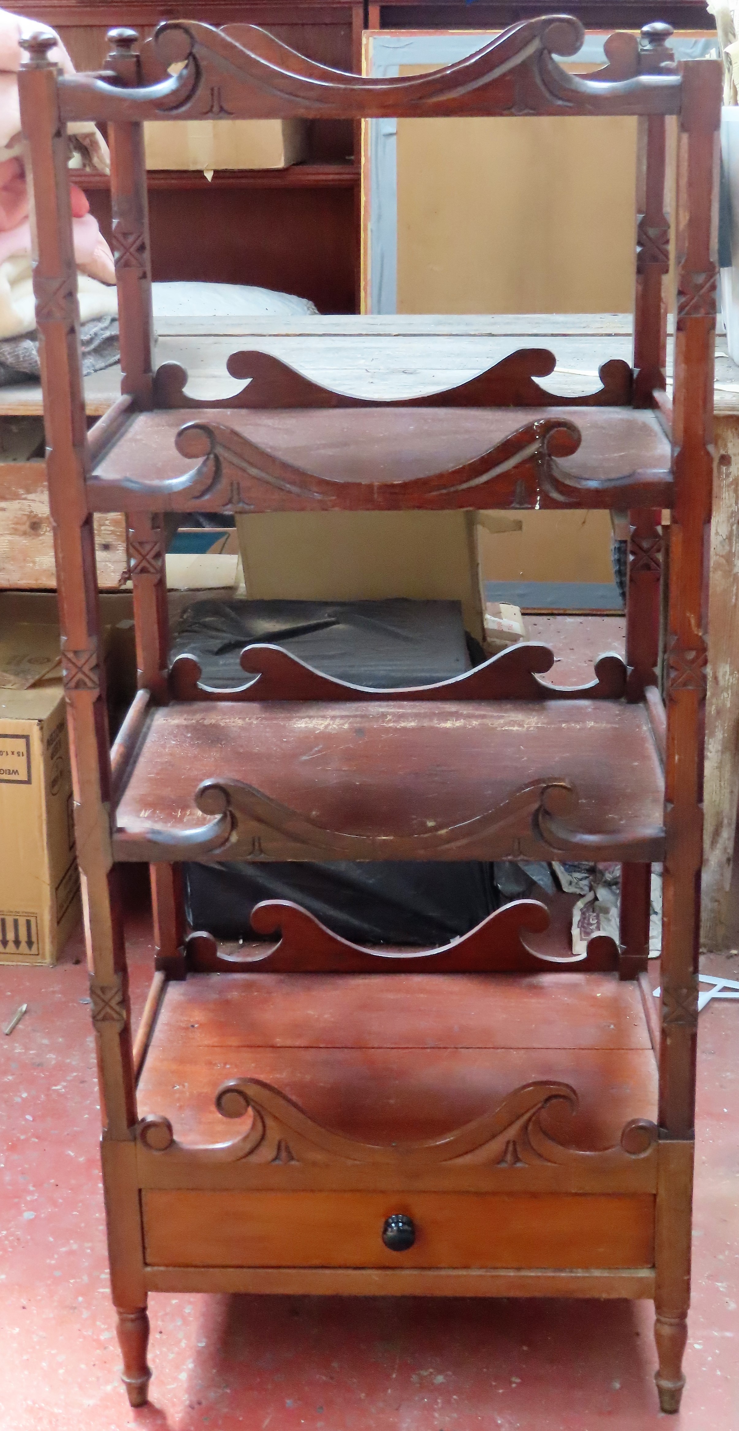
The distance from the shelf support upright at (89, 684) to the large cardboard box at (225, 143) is 2.58 meters.
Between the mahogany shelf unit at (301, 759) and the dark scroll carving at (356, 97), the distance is 0.75 meters.
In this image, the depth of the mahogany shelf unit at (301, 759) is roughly 2.44 meters.
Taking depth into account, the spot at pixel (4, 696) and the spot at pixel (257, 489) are 1.20 meters apart.
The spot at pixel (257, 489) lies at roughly 2.09 meters from the camera.
